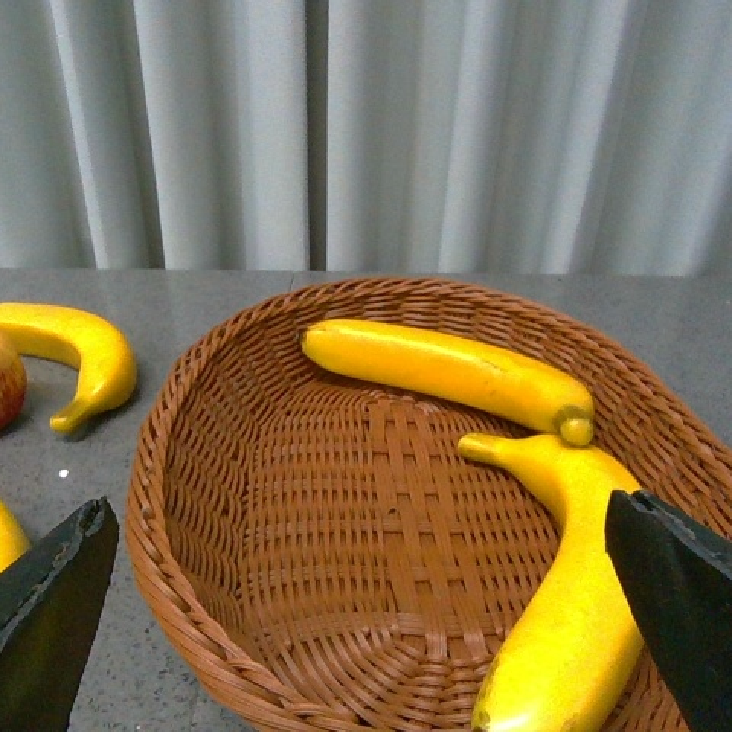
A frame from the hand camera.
(1) Is the curved banana @ <517, 388> still farther away than 10 centimeters along the line the tool tip is pointing? Yes or no?
Solution: Yes.
(2) Is the wicker basket @ <339, 572> still farther away than 6.3 centimeters along the line the tool tip is pointing? Yes or no?
Solution: Yes.
(3) Does aligning the hand with the curved banana @ <517, 388> involve moving right? Yes or no?
Solution: Yes.
(4) in gripper frame, up/down to the wicker basket @ <339, 572>?
Solution: That's 14.9 centimeters down, gripper frame.
